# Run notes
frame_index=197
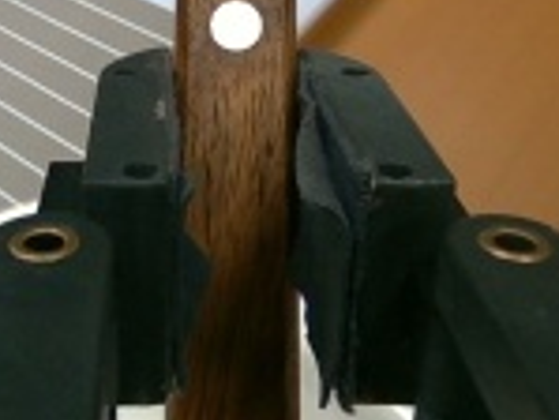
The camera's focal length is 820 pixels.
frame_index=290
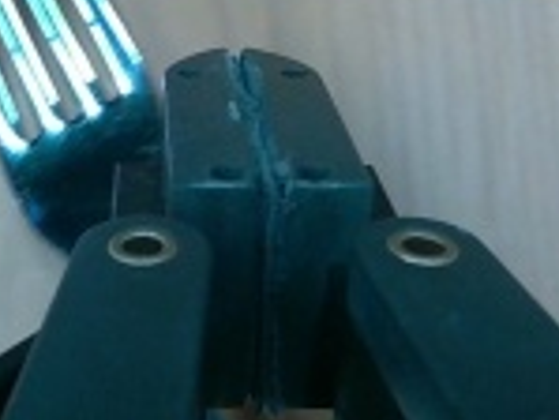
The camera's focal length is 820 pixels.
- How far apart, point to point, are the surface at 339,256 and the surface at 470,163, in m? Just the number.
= 0.034
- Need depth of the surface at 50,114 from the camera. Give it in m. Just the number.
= 0.116
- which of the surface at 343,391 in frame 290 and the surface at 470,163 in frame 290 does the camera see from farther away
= surface at 470,163 in frame 290
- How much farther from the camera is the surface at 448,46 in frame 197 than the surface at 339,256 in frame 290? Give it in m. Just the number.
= 0.168
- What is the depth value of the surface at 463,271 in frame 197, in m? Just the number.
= 0.075
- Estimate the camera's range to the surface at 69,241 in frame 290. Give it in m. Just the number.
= 0.110
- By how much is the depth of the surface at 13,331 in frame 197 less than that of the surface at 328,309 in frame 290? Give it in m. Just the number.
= 0.022
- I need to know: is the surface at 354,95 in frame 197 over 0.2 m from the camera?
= no
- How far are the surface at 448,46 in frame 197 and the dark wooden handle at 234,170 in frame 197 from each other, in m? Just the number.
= 0.165
